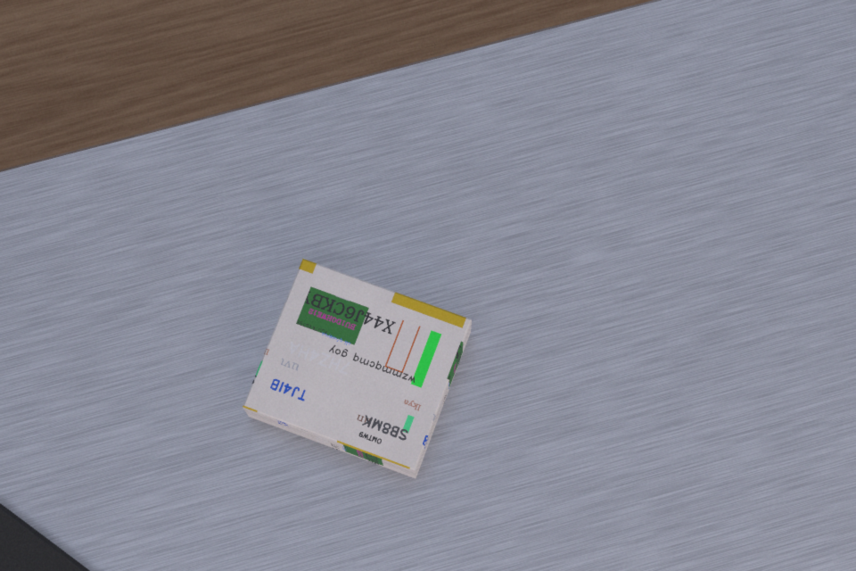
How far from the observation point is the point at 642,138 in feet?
2.636

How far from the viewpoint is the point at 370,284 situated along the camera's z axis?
0.757 meters

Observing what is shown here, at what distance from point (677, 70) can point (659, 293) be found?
0.116m

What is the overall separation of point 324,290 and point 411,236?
60mm

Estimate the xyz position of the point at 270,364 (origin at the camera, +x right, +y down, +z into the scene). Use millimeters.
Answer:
(-73, 36, 747)

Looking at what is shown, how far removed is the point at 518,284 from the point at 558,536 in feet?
0.403

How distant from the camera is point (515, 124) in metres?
0.806

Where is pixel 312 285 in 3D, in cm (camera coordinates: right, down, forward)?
(-5.4, 0.0, 75.7)

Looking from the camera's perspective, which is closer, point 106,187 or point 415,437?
point 415,437

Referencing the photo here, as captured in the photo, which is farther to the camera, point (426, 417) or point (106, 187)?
point (106, 187)

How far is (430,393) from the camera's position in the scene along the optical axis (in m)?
0.744

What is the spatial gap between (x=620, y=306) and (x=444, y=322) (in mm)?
91

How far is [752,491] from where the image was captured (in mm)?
760

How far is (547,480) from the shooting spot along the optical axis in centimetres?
76.2

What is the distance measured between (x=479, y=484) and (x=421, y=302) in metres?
0.091

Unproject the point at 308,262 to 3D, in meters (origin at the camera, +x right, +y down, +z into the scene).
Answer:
(-0.056, -0.011, 0.759)

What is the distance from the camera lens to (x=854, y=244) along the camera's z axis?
0.789 metres

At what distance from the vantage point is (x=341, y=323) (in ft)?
2.467

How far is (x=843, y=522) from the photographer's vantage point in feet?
2.481

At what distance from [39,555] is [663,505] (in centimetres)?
29.1
